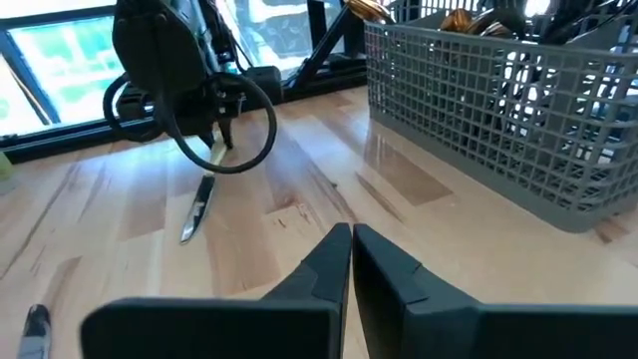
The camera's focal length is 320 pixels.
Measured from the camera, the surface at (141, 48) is 234 mm away.
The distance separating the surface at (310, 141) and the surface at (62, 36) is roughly 3026 mm.
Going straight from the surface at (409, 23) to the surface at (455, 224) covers 240 mm.
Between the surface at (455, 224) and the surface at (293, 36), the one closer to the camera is the surface at (455, 224).
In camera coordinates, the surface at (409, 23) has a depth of 369 mm.
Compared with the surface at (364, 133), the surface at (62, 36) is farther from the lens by 2020 mm.
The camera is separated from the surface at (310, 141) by 431 mm.
